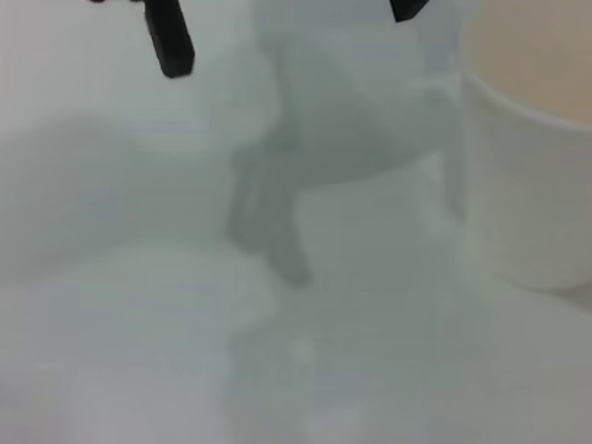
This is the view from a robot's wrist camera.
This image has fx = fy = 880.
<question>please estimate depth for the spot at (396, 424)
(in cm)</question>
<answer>27.9 cm</answer>
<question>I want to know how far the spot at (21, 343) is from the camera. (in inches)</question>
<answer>12.1 in</answer>
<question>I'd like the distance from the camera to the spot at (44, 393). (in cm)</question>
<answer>29.4 cm</answer>
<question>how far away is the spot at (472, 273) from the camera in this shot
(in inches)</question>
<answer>12.5 in</answer>
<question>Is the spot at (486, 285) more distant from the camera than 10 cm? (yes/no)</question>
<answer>yes</answer>
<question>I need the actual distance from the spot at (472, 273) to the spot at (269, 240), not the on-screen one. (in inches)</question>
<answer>3.0 in</answer>
